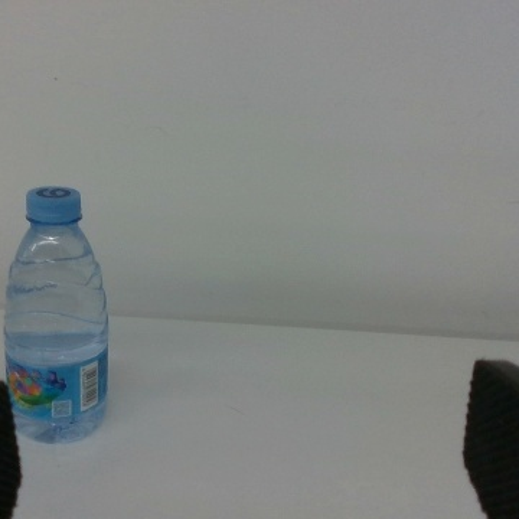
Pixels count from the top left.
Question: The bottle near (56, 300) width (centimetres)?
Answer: 6.6

